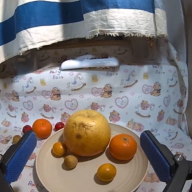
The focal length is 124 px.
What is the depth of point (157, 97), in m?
0.28
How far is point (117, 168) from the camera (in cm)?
17.8
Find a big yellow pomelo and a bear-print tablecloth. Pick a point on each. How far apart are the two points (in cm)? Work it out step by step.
Big yellow pomelo: pixel (86, 132), depth ~ 18.5 cm
Bear-print tablecloth: pixel (109, 88), depth ~ 30.2 cm
Difference across the image ~ 9.1 cm
Depth difference = 30.2 - 18.5 = 11.7 cm
Total distance = sqrt(difference across the image**2 + depth difference**2) = sqrt(9.1**2 + 11.7**2) = 14.8 cm
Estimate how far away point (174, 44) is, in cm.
29.2
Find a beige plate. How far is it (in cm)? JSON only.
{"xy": [68, 186], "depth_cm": 14.8}
